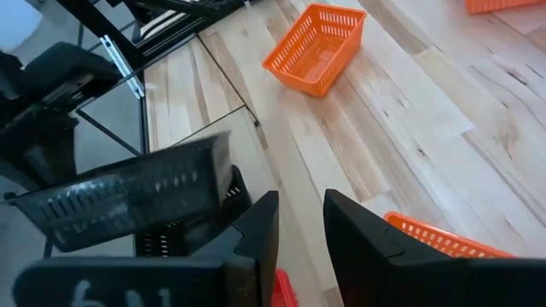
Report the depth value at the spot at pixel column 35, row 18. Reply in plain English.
The spot at pixel column 35, row 18 sits about 3677 millimetres away.
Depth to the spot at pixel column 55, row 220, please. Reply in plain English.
It's 204 millimetres away.
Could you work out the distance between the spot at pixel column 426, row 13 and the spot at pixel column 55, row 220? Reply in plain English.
Best guess: 569 millimetres.
